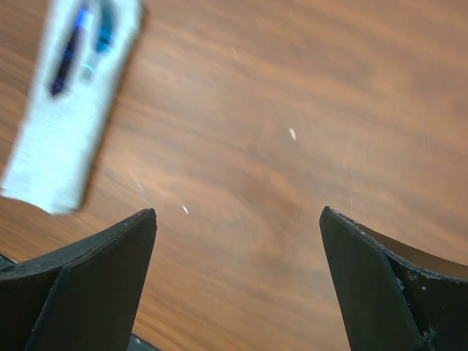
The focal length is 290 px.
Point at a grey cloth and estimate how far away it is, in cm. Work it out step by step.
Position in the image: (61, 131)
Endpoints: (43, 209), (94, 18)
Apparent size = √((94 - 43)² + (209 - 18)²) = 198 px
Physical size ≈ 20.8 cm
Depth = focal length × physical size / apparent size = 290 × 20.8 / 198 = 30.5 cm
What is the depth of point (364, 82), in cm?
27.8
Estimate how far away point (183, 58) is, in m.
0.303
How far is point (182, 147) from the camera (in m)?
0.308
